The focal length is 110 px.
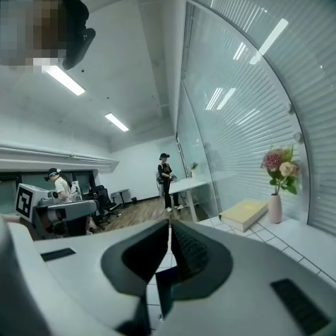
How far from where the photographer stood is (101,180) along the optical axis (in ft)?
12.634

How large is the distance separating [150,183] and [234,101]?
14.293 feet

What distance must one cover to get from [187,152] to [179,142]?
4.706 ft

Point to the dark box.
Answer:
[162,278]

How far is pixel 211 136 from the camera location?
1027 millimetres

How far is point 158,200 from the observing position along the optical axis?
4.261m

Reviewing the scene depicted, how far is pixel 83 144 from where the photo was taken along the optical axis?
3205 millimetres

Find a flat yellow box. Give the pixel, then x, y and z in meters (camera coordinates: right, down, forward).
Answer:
[247,212], at (0.376, 0.211, 0.413)

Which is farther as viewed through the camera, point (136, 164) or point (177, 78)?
point (136, 164)

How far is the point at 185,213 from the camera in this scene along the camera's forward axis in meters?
2.533

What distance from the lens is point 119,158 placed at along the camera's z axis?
472.2cm

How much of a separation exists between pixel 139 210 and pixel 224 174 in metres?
3.308

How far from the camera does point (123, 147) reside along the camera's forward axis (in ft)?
15.506

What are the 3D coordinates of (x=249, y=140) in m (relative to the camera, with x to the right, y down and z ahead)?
(0.463, -0.155, 0.505)

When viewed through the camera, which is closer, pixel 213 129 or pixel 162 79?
pixel 213 129

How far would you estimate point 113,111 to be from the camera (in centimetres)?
320.1

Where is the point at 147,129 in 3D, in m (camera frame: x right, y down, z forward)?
(-0.957, -1.757, 4.668)

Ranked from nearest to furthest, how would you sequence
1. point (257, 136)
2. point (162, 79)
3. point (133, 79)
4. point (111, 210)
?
1. point (257, 136)
2. point (133, 79)
3. point (162, 79)
4. point (111, 210)

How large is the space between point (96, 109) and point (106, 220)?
11.549ft
